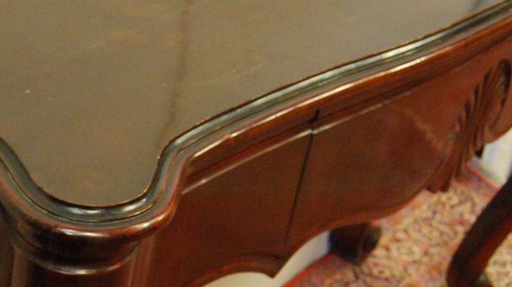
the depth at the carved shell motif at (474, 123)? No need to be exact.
2.6 m.
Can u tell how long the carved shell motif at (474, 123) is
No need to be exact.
0.2 m.
